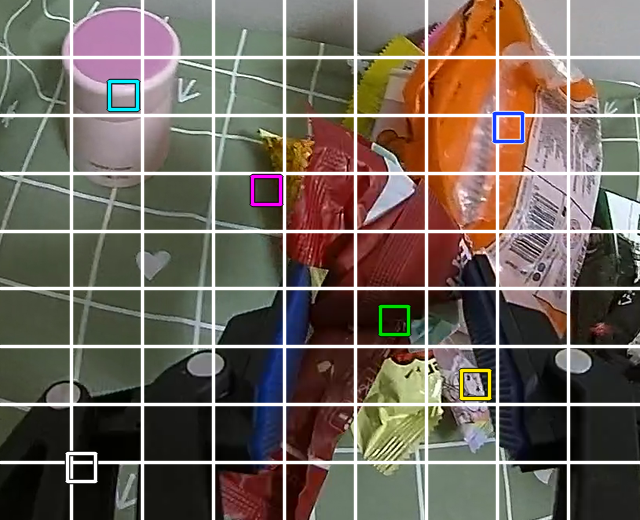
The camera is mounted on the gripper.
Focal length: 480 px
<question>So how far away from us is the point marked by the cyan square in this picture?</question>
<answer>16.3 centimeters</answer>
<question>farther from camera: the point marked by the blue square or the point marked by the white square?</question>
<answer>The point marked by the blue square</answer>
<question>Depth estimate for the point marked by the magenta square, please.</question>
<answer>23.9 centimeters</answer>
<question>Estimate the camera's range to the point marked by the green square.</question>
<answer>11.9 centimeters</answer>
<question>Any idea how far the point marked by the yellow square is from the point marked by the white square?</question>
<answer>18.5 centimeters</answer>
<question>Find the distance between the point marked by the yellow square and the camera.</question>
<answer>21.4 centimeters</answer>
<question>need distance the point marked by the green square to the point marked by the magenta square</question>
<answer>13.8 centimeters</answer>
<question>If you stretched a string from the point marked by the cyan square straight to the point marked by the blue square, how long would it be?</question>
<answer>17.0 centimeters</answer>
